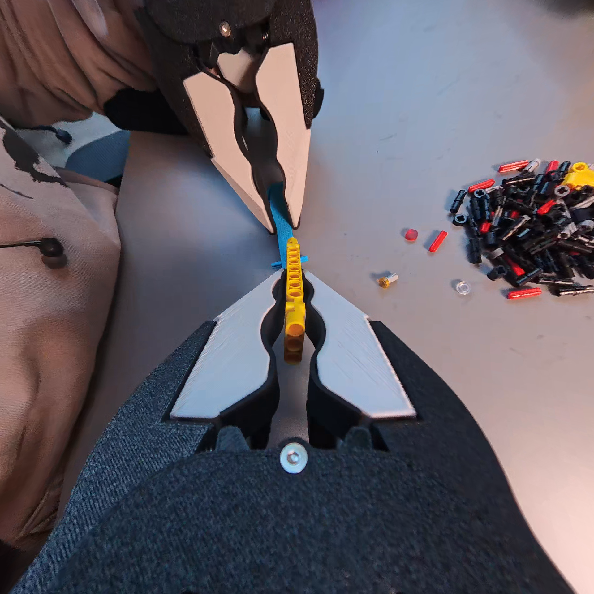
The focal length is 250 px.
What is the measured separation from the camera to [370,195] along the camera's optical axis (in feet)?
0.64

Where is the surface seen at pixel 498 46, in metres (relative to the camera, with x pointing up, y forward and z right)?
(0.204, 0.203, 0.164)

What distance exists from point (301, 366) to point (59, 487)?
0.21m

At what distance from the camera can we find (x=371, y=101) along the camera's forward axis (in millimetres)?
219

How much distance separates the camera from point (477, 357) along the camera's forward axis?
5.87 inches

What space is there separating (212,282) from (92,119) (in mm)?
2058

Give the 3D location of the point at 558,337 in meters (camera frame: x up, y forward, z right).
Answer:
(-0.023, 0.142, 0.149)

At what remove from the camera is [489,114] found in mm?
189

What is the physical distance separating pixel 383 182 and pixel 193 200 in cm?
17.1

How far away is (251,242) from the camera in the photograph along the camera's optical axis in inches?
8.23

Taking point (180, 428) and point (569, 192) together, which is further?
point (569, 192)

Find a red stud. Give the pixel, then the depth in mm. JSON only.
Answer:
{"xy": [411, 234], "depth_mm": 176}

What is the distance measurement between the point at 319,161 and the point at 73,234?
0.676 feet

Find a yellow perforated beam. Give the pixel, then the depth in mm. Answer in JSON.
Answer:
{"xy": [294, 299], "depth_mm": 107}

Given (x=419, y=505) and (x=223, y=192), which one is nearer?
(x=419, y=505)

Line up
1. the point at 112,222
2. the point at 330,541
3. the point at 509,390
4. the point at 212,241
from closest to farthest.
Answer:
the point at 330,541
the point at 509,390
the point at 212,241
the point at 112,222

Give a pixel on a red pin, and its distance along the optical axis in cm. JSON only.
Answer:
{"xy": [437, 241], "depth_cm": 16.8}

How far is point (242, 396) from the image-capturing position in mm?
68

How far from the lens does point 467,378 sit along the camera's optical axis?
0.15 metres

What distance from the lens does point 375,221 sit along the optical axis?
188mm

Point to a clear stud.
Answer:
(462, 286)
